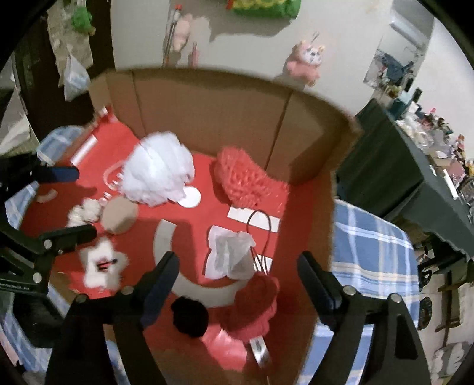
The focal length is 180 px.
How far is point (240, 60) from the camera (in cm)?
78.8
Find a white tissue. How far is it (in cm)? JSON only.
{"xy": [229, 258], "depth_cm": 18.3}
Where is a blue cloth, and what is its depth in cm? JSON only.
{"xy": [372, 258], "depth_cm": 20.9}
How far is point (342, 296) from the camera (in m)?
0.065
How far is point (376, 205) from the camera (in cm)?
57.8
